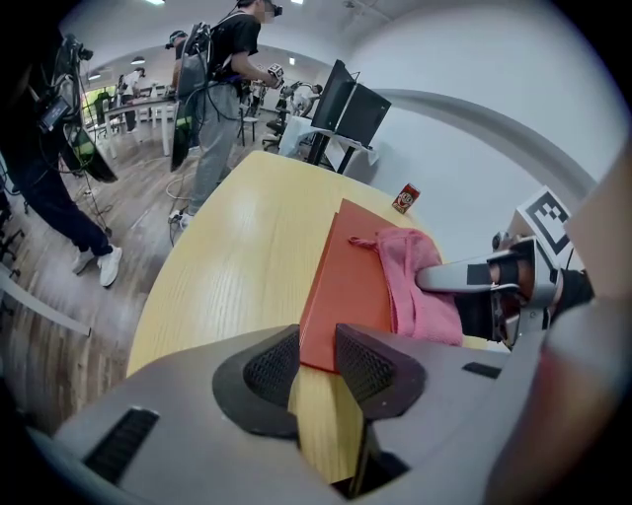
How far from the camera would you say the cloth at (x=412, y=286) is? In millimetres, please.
147 mm
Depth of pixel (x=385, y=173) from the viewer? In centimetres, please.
134.8 cm
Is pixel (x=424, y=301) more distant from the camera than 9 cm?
yes
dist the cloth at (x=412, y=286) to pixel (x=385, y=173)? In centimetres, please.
158.2 cm
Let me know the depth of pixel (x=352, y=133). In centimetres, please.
110.6 cm
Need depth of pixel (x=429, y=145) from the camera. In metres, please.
0.891 m
